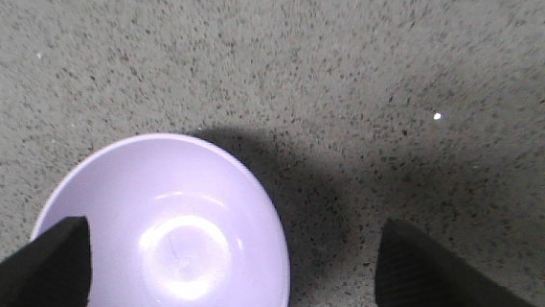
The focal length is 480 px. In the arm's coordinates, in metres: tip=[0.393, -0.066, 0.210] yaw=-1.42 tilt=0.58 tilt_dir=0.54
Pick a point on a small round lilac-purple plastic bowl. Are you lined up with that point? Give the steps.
Small round lilac-purple plastic bowl: at (191, 289)
Spot straight below the gripper: (281, 239)
Gap right in the picture ≈ -0.054 m
Gap up in the picture ≈ -0.029 m
Picture right, in the arm's axes = (cos(yaw), sin(yaw)) = (cos(-1.42), sin(-1.42)) = (0.150, -0.989)
Picture up, in the arm's axes = (-sin(yaw), cos(yaw)) = (0.989, 0.150)
Move = gap right * picture right + gap up * picture up = -0.054 * (0.150, -0.989) + (-0.029) * (0.989, 0.150) = (-0.037, 0.049) m
New position = tip + move = (0.393, -0.066) + (-0.037, 0.049) = (0.356, -0.017) m
Length of the move = sqrt((-0.037)^2 + 0.049^2) = 0.061 m
Lined up (within 0.02 m)? 0.061 >= 0.02, so no
